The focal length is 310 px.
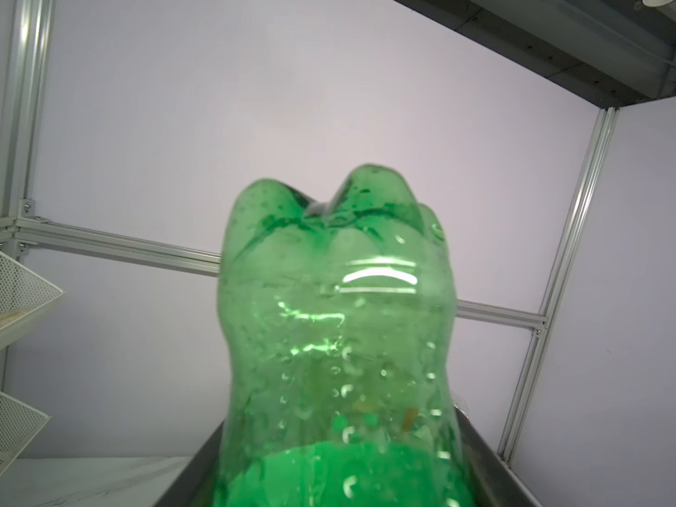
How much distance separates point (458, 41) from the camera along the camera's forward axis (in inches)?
26.11

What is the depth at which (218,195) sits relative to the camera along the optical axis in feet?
1.981

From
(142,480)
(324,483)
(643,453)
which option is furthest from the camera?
(643,453)

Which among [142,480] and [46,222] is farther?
[142,480]

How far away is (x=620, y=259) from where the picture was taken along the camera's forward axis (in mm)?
724

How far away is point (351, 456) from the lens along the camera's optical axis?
6.2 centimetres

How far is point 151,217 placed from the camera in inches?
22.97

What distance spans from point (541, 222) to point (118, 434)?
1083 millimetres

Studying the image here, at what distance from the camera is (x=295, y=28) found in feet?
1.917

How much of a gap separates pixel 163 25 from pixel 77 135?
22.7cm

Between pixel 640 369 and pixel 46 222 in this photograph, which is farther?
pixel 640 369

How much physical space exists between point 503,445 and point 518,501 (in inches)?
43.09

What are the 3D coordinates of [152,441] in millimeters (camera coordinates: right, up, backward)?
(-382, -363, -656)

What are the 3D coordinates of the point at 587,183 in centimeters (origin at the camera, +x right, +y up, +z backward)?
(67.2, 17.6, -80.9)

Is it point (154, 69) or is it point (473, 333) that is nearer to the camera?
point (154, 69)

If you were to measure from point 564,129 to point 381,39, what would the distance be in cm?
53.1

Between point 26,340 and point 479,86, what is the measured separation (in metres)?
1.016

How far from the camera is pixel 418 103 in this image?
2.180 ft

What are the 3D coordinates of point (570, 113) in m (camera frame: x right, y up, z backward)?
(0.598, 0.336, -0.772)

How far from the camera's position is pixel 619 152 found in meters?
0.761

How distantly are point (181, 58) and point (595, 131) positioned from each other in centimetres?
99.0

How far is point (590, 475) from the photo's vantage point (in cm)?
71.2

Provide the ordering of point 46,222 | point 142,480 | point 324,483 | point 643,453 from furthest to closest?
1. point 643,453
2. point 142,480
3. point 46,222
4. point 324,483
